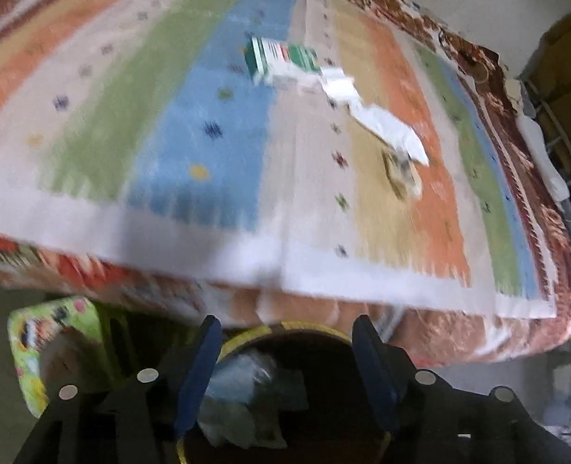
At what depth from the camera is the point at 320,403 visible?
0.388 meters

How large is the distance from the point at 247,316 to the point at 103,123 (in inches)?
9.58

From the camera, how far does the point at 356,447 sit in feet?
0.937

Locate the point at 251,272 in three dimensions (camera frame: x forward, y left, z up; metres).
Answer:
(0.236, 0.028, -0.034)

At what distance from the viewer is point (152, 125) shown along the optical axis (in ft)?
0.824

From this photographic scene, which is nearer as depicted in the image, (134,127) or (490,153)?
(134,127)

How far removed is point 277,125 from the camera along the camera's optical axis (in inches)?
12.11

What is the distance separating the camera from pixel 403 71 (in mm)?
534

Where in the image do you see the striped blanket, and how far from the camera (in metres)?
[142, 141], 0.240 metres

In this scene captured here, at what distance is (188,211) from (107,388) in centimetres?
37.9

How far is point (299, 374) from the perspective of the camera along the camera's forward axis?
1.363ft

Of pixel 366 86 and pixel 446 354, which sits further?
pixel 366 86

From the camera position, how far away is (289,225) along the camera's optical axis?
258 mm

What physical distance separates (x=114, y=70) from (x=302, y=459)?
58.7 cm

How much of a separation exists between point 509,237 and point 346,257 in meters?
0.419

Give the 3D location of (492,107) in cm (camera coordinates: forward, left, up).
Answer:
(78.6, -77.2, 48.7)

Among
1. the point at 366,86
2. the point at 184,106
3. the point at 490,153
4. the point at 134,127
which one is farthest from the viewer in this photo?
the point at 490,153

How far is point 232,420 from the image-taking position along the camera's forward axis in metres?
0.351
